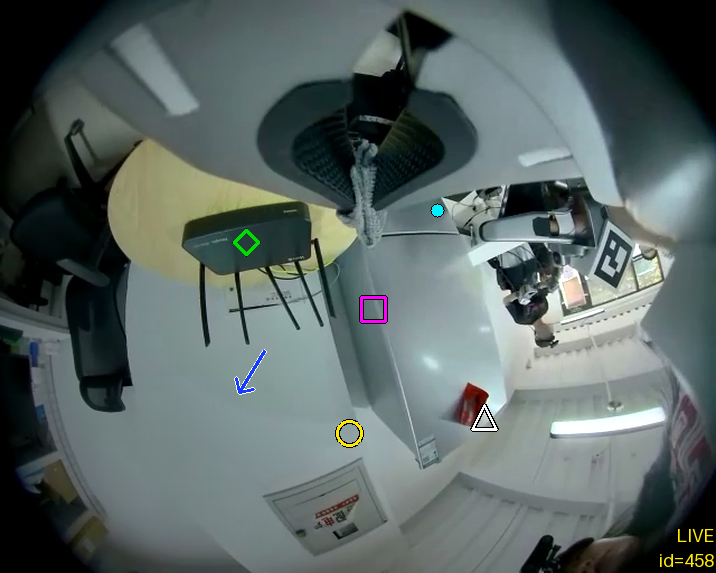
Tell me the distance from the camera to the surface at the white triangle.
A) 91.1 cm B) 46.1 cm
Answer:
B
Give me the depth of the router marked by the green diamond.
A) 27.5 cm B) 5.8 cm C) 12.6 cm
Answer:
A
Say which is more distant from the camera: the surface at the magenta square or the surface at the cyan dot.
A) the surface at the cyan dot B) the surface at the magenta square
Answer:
A
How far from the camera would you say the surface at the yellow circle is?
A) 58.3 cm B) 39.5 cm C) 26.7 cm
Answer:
A
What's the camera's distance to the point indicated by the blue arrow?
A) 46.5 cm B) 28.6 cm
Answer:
A
